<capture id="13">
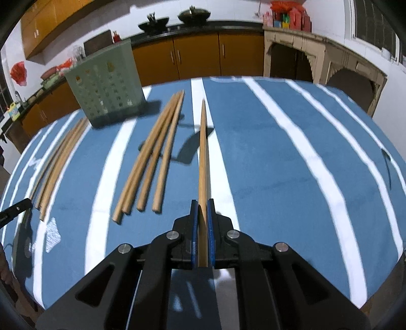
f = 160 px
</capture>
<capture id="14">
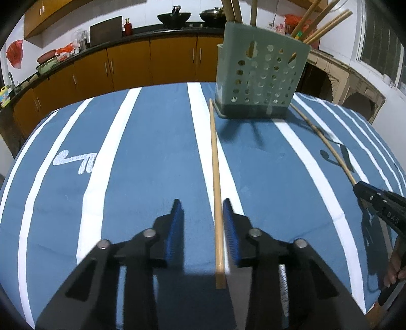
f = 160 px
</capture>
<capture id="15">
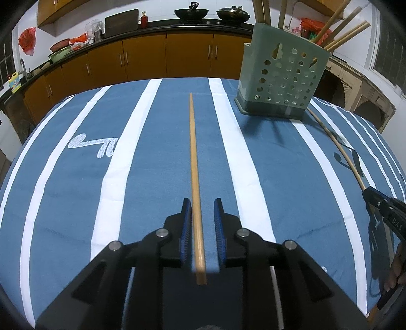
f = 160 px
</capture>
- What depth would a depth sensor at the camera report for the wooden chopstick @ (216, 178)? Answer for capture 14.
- The wooden chopstick @ (216, 178) sits 15.5 cm from the camera.
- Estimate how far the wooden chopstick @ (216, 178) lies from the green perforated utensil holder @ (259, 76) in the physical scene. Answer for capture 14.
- The straight-line distance between the green perforated utensil holder @ (259, 76) and the wooden chopstick @ (216, 178) is 15.1 cm.
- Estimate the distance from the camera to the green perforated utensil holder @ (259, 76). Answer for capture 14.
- The green perforated utensil holder @ (259, 76) lies at roughly 17.9 cm from the camera.
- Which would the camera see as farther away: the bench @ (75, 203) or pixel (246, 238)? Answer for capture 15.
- Between the bench @ (75, 203) and pixel (246, 238), the one lying at greater depth is the bench @ (75, 203).
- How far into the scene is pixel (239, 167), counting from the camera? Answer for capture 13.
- The z-distance from the camera to pixel (239, 167) is 17.0 cm.
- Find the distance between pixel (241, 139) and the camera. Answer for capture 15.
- The estimated depth of pixel (241, 139) from the camera is 18.9 cm.
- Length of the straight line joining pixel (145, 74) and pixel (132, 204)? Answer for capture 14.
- Pixel (145, 74) and pixel (132, 204) are 134.9 cm apart.
